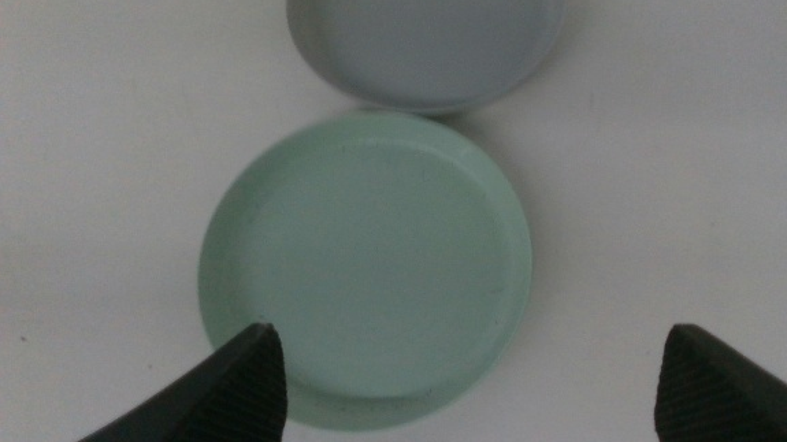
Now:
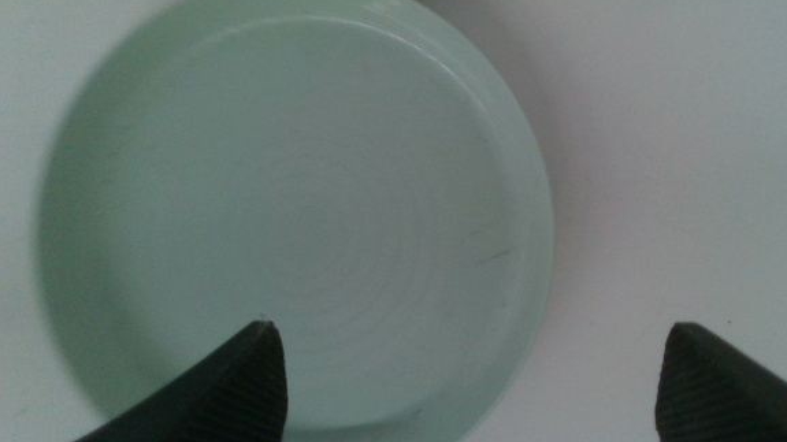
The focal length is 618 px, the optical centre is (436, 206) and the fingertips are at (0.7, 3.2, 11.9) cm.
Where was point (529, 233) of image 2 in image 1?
[515, 279]
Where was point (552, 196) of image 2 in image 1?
[532, 257]
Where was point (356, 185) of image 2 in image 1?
[406, 241]
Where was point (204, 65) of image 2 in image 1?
[322, 162]
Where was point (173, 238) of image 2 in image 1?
[284, 262]
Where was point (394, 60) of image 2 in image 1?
[442, 169]
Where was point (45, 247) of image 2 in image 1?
[204, 255]
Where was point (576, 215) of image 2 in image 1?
[547, 274]
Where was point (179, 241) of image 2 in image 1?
[288, 264]
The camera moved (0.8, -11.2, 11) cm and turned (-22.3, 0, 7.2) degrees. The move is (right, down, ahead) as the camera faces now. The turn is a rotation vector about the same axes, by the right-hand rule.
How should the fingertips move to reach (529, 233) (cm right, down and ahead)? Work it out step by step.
Match in image 1: (515, 279)
Lens distortion: small
With the camera's turn undone = (515, 279) rotated by (22.3, 0, -7.2) degrees = (511, 23)
Shift in y = 23 - 233 = -210 px
Pixels from centre = 23 - 206 = -183 px
Depth = (focal length * move down - pixels from centre * move ahead) / shift = (618 * (-11.2) - (-183) * 11) / (-210) = (-6921.6 - (-2013)) / (-210) = -4908.6 / (-210) = 23.4 cm
Right of the camera = (x - centre x) * depth / focal length = (529 - 436) * 23.4 / 618 = 3.5 cm
Down from the camera = (y - centre y) * depth / focal length = (233 - 206) * 23.4 / 618 = 1.0 cm
From the fingertips = (right, down, depth) - fingertips = (3.5, 1.0, 23.4) - (0.7, 3.2, 11.9) = (2.8, -2.2, 11.5) cm
Would closing now pinch that exact spot? no
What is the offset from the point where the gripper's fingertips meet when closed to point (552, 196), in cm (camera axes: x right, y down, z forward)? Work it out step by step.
Match in image 1: (532, 257)
Lens distortion: small
With the camera's turn undone = (532, 257) rotated by (22.3, 0, -7.2) degrees = (527, -3)
Shift in y = -3 - 196 = -199 px
Pixels from centre = -3 - 206 = -209 px
Depth = (focal length * move down - pixels from centre * move ahead) / shift = (618 * (-11.2) - (-209) * 11) / (-199) = (-6921.6 - (-2299)) / (-199) = -4622.6 / (-199) = 23.2 cm
Right of the camera = (x - centre x) * depth / focal length = (552 - 436) * 23.2 / 618 = 4.4 cm
Down from the camera = (y - centre y) * depth / focal length = (196 - 206) * 23.2 / 618 = -0.4 cm
From the fingertips = (right, down, depth) - fingertips = (4.4, -0.4, 23.2) - (0.7, 3.2, 11.9) = (3.7, -3.6, 11.3) cm
Would closing now pinch that exact spot? no
